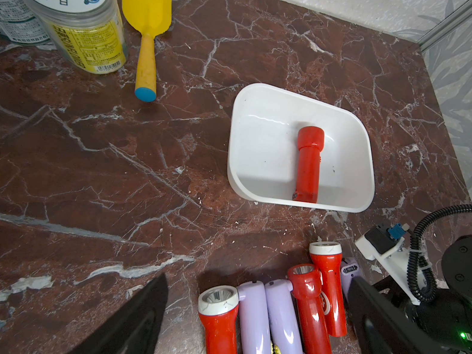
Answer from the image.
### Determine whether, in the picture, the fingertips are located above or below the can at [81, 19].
below

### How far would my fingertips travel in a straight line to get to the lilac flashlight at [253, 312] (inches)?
7.4 in

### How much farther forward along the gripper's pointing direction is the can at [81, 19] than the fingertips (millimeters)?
194 mm

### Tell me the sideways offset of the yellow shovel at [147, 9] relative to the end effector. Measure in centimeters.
left: 16.9 cm

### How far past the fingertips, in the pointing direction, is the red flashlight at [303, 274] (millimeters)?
126 mm

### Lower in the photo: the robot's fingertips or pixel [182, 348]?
pixel [182, 348]

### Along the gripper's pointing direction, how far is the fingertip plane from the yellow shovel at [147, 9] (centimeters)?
32.1 cm

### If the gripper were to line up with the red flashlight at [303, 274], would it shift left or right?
right

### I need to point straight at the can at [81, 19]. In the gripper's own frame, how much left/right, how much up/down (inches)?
left: 7.2 in, then up: 5.0 in

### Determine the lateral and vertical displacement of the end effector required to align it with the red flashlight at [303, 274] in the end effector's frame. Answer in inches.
right: 2.5 in, then down: 6.1 in

